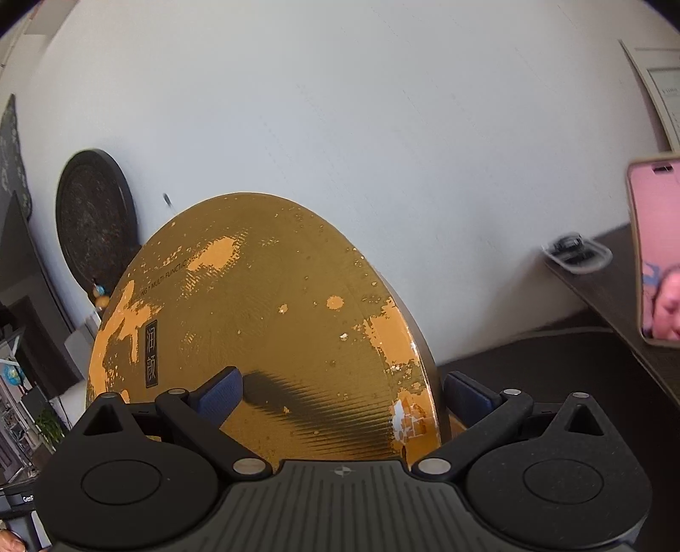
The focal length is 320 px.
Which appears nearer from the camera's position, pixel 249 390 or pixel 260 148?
pixel 249 390

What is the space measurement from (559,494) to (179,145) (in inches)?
27.10

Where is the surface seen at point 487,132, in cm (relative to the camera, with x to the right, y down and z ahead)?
(22.3, -25.6, 40.6)

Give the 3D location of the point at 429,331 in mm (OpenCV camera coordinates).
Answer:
(153, 62, 554)

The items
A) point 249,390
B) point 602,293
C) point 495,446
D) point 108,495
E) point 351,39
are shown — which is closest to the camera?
point 108,495

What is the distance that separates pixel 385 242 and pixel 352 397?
0.424 meters

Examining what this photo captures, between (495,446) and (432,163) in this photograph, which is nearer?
(495,446)

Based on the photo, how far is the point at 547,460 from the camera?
5.1cm

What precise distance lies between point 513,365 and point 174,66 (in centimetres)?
84.2

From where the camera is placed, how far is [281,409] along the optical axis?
0.125 meters

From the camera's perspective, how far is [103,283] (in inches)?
24.00

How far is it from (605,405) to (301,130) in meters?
0.609

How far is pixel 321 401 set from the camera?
11.7cm

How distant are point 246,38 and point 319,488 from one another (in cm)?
63.7

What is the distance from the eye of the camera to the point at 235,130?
1.595 ft

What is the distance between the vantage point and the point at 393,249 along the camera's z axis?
0.513m

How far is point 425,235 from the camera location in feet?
1.614

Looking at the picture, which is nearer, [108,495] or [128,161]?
[108,495]

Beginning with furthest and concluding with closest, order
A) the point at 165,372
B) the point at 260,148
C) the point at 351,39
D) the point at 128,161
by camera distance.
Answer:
1. the point at 128,161
2. the point at 260,148
3. the point at 351,39
4. the point at 165,372

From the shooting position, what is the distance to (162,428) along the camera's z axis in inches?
3.11

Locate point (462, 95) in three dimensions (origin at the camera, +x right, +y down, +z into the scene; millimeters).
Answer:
(183, -313, 392)

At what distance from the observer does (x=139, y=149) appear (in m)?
0.528

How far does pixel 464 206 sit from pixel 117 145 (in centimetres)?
74.4
